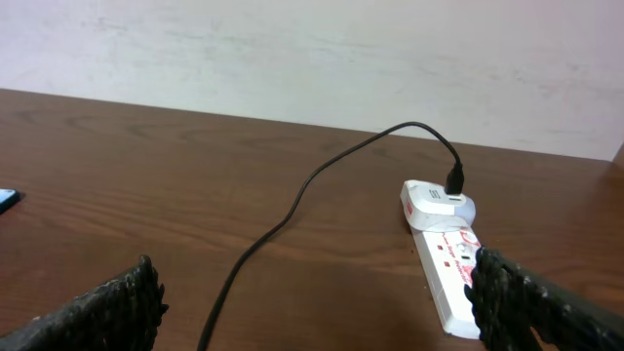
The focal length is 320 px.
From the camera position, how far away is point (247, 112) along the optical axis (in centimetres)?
63.0

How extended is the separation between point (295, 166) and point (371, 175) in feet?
0.388

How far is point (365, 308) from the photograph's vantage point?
286 mm

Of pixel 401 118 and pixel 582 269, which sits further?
pixel 401 118

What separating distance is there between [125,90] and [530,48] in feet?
2.455

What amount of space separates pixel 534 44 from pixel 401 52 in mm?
221

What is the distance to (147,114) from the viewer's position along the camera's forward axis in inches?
23.95

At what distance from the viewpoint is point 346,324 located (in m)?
0.271

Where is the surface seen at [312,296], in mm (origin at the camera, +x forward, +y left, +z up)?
(292, -3, -113)

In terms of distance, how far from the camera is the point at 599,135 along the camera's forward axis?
0.599 m

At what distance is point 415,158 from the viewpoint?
1.819ft

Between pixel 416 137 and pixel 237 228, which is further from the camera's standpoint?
pixel 416 137

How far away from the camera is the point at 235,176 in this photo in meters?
0.452

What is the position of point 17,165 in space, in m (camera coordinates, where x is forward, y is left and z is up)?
(0.426, 0.397, 0.012)

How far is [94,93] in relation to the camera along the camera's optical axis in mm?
632

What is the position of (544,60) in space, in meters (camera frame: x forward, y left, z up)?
(0.540, -0.406, 0.195)

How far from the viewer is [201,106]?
0.631 meters

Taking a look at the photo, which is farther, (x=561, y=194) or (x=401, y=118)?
(x=401, y=118)

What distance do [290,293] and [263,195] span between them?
0.520 ft

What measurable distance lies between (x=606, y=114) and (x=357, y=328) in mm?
642

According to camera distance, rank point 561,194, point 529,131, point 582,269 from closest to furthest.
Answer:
point 582,269 → point 561,194 → point 529,131

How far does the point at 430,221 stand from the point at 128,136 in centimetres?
48.2

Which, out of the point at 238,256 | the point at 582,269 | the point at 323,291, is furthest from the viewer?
the point at 582,269
